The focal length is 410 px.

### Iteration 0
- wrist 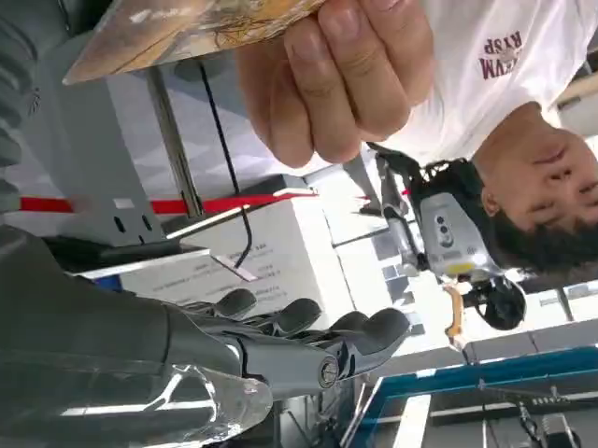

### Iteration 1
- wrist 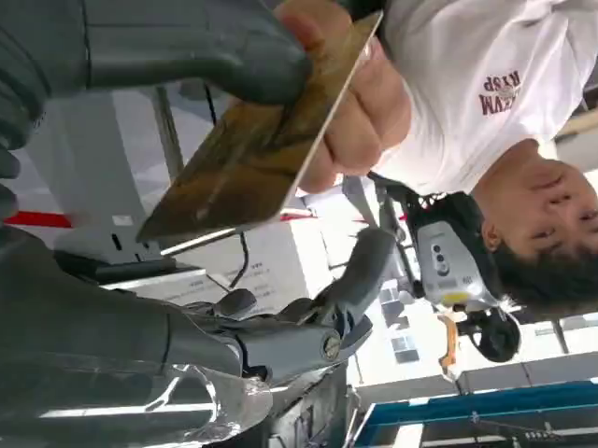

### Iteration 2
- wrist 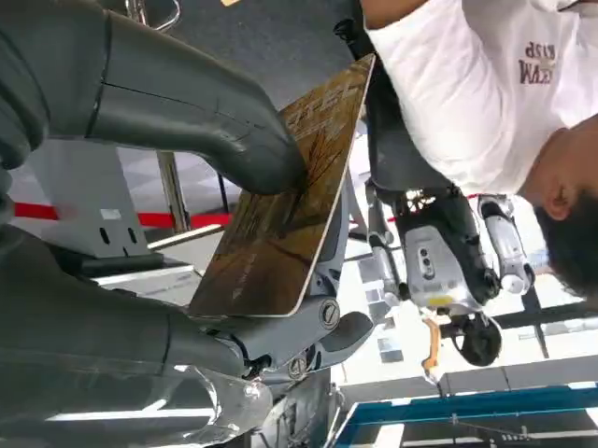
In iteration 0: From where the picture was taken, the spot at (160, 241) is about 114 centimetres away.
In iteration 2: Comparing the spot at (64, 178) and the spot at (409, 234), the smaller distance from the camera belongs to the spot at (64, 178).
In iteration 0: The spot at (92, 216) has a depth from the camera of 101 centimetres.
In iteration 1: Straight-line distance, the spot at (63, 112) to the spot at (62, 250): 37 centimetres.
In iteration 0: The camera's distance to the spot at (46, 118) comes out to 105 centimetres.
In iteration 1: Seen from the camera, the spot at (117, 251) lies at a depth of 104 centimetres.
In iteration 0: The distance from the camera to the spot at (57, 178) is 105 centimetres.
